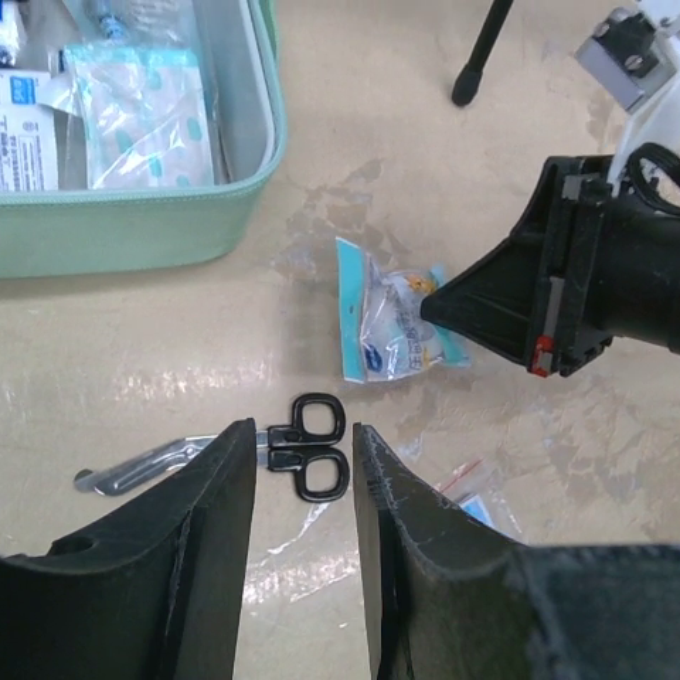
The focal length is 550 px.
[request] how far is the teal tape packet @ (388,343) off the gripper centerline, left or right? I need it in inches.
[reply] 1.6in to the right.
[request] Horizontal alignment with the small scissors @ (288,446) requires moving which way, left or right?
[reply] Left.
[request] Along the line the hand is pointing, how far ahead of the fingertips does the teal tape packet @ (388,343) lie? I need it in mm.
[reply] 124mm.
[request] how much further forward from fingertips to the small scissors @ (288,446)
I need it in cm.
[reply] 8.4cm.
